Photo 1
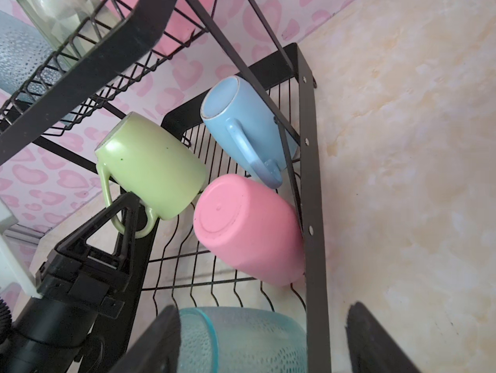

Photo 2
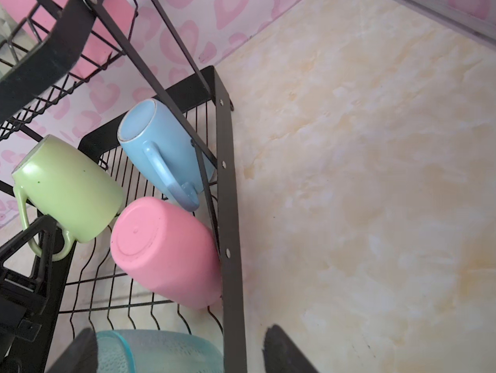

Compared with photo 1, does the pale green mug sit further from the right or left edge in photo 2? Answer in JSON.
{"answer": "right"}
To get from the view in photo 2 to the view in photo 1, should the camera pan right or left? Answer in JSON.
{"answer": "left"}
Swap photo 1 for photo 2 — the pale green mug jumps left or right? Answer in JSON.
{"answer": "left"}
